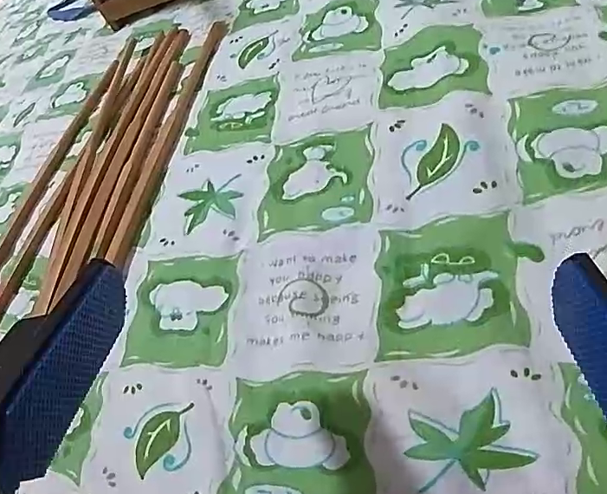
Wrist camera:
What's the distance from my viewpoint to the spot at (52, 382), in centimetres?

About 8.6 centimetres.

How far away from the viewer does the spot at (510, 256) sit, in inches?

The depth is 5.6 inches.

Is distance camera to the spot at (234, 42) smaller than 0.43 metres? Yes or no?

Yes

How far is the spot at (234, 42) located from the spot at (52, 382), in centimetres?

It's about 22.9 centimetres.

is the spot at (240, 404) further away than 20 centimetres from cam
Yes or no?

No

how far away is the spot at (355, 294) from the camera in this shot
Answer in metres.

The spot at (355, 294) sits about 0.158 metres away.

